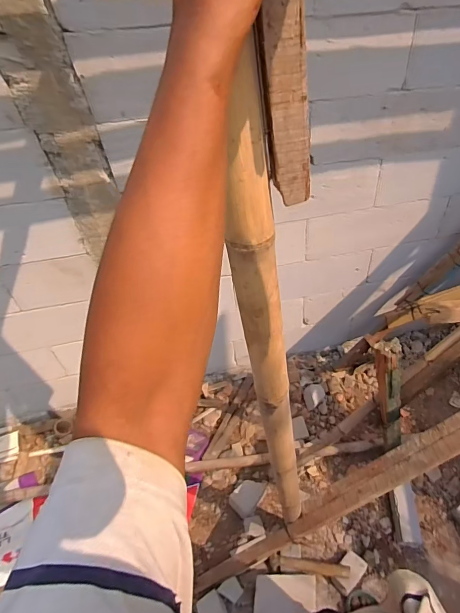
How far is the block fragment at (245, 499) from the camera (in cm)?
151.7
